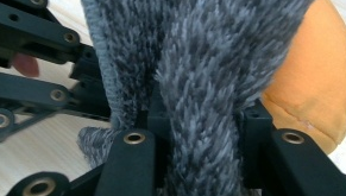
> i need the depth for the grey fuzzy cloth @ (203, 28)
6.5 cm
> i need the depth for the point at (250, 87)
7.6 cm
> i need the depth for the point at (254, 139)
7.6 cm
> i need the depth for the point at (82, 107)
12.4 cm
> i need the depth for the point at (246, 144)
7.6 cm
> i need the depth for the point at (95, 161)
9.2 cm
